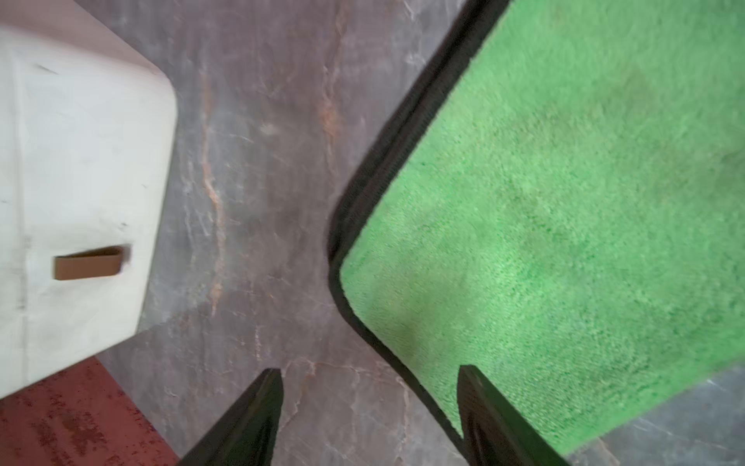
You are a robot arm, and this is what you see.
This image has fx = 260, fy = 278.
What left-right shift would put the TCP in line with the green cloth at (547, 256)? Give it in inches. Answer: Right: 3.1 inches.
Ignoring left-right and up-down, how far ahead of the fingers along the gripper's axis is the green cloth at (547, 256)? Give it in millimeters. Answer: 38 millimeters.
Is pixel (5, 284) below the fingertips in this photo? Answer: No.
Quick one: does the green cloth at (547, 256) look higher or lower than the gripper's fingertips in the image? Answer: Higher.
